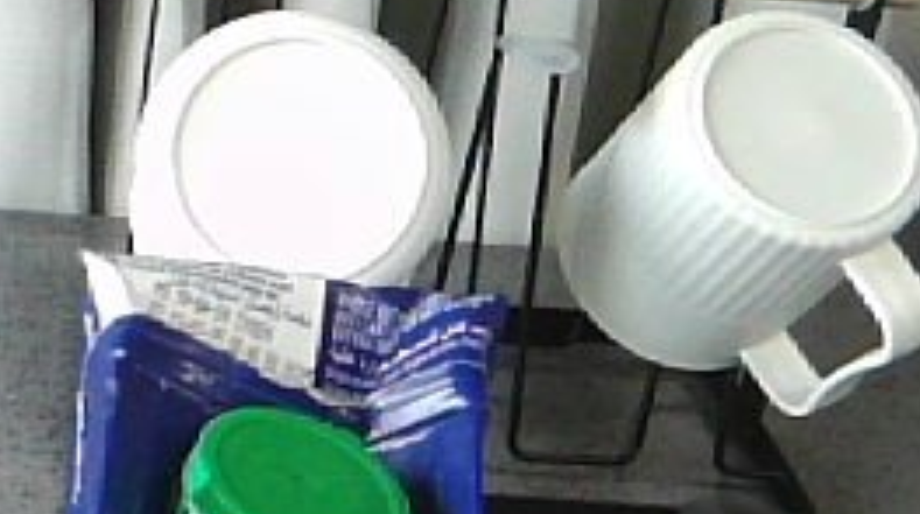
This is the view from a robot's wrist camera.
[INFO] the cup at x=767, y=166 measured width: 9.8 centimetres
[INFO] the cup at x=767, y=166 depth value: 46.5 centimetres
